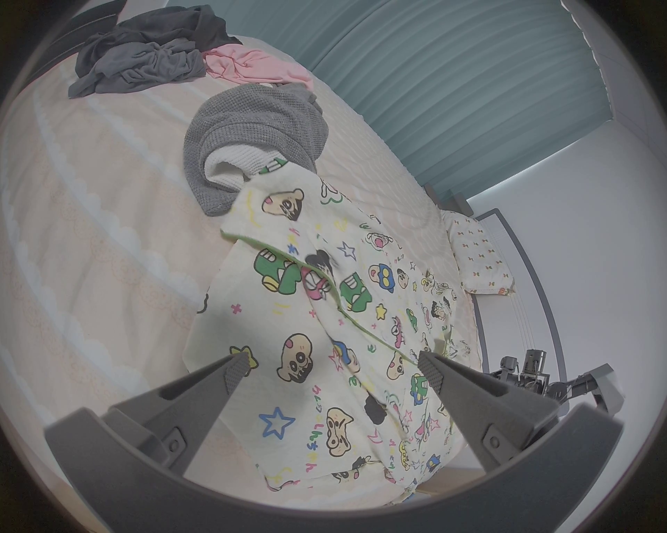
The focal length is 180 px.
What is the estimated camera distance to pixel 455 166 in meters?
1.245

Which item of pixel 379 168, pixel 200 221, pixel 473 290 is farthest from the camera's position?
pixel 473 290

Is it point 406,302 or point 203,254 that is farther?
point 406,302

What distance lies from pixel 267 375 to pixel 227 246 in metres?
0.115

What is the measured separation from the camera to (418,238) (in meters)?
0.519

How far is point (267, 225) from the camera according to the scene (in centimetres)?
16.1

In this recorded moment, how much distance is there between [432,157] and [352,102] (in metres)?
0.764

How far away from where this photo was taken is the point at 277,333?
0.141 m

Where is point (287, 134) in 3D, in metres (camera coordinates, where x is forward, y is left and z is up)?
(0.158, 0.047, 0.138)

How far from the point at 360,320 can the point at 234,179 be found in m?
0.198

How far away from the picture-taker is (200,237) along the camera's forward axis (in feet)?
0.435

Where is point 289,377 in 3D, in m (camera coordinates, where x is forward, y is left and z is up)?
(0.134, 0.036, -0.093)

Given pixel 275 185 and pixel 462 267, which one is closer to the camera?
pixel 275 185

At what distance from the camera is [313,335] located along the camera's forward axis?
0.535 ft

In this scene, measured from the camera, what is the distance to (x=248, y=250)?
0.152m

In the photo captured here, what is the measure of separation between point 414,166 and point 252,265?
164.5cm

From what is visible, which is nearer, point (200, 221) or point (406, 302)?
point (200, 221)

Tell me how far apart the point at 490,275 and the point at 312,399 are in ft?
3.781

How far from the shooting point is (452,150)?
3.712 feet

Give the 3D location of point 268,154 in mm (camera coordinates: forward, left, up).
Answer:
(149, 61, 107)

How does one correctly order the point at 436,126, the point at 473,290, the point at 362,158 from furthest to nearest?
the point at 436,126 → the point at 473,290 → the point at 362,158

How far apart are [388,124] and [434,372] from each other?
1544mm

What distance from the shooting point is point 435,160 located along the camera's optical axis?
4.075 ft
